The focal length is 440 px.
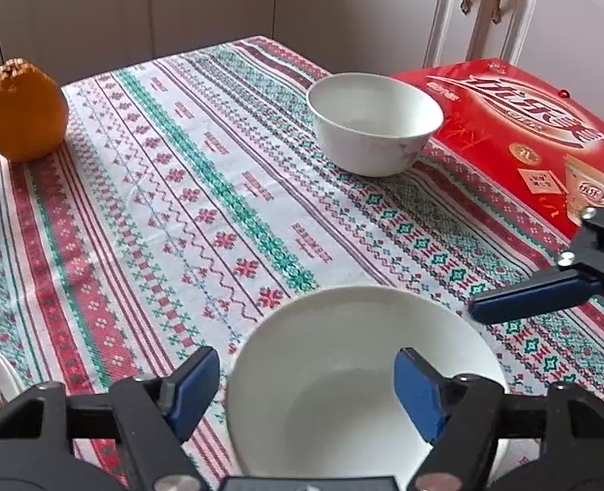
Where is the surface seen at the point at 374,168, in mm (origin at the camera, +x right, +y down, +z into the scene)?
(56, -60, 337)

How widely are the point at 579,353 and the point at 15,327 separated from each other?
1.213ft

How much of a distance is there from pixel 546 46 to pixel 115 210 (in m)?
0.738

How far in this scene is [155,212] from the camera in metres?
0.315

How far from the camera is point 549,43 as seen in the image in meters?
0.637

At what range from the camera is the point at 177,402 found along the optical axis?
0.103m

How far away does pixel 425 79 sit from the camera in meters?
0.530

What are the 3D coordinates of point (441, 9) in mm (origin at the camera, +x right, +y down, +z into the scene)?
(274, -471, 762)

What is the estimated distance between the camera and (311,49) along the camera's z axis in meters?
1.134

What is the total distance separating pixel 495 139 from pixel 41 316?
0.458 metres

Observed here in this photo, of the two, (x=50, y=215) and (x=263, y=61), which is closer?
(x=50, y=215)

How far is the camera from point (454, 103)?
0.491 m

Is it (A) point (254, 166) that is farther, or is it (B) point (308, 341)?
(A) point (254, 166)

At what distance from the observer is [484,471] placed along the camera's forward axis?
6.3 cm

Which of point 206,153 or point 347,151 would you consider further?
point 206,153

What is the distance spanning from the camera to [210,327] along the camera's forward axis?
25.2 centimetres

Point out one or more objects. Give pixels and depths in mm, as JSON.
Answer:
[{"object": "red box", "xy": [540, 130], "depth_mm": 477}, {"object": "patterned tablecloth", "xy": [171, 221], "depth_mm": 310}]

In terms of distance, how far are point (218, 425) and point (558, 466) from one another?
18.6cm
